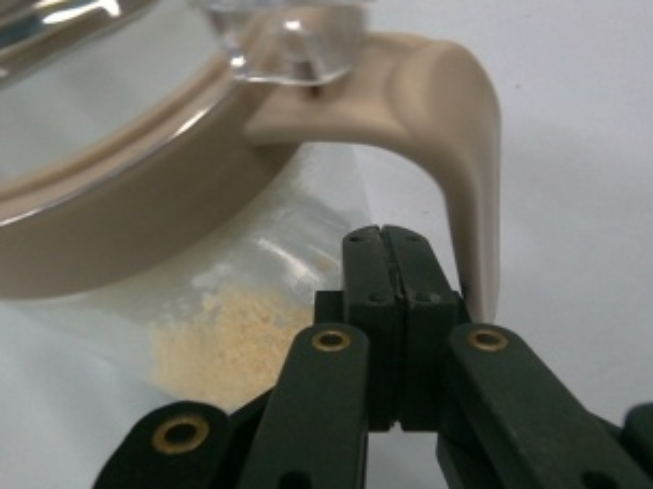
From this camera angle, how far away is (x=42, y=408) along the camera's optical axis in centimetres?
14.9

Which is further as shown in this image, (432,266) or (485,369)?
(432,266)

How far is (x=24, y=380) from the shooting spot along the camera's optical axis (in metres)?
0.156

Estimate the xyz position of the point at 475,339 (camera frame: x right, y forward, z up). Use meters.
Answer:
(0.023, 0.071, -0.015)

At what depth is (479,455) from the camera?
0.063 meters

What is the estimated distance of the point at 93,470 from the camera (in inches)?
5.24

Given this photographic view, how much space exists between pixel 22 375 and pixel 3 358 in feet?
0.041

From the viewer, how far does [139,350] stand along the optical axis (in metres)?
0.151

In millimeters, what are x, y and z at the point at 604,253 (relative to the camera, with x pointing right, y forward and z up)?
(78, 129, -2)

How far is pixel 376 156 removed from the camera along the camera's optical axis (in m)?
0.169

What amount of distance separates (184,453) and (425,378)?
4.0cm

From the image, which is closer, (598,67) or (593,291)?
(593,291)

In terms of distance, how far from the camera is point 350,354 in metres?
0.067

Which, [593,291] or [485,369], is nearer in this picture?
[485,369]

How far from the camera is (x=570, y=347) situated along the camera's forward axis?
11.8cm

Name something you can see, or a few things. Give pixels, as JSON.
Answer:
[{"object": "clear jar", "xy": [126, 201]}]

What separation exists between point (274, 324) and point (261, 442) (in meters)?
0.087
